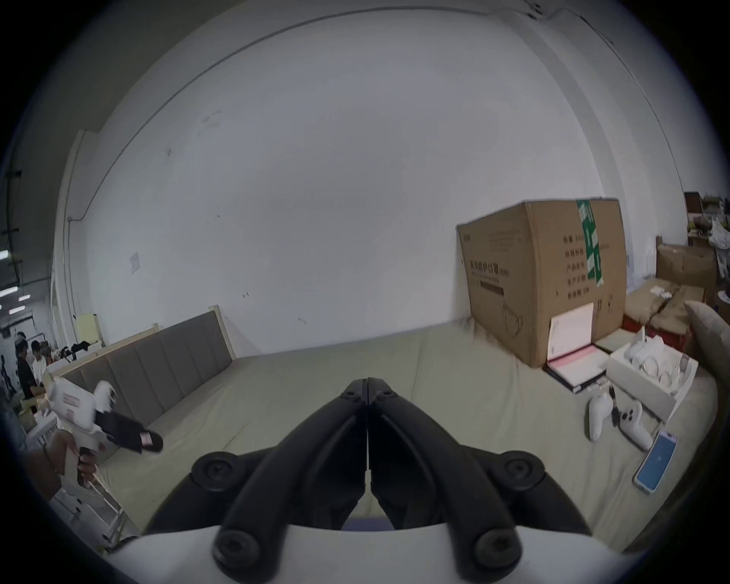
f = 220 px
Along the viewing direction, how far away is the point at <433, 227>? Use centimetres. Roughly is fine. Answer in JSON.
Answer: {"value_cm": 104}
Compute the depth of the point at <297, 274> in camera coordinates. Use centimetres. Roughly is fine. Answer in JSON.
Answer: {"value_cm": 114}
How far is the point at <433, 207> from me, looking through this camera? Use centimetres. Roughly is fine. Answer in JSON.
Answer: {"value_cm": 102}
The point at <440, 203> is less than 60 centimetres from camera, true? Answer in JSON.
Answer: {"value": false}
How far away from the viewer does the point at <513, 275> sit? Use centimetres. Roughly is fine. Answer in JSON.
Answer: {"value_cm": 59}
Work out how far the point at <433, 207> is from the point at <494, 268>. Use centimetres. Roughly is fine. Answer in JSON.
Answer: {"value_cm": 49}
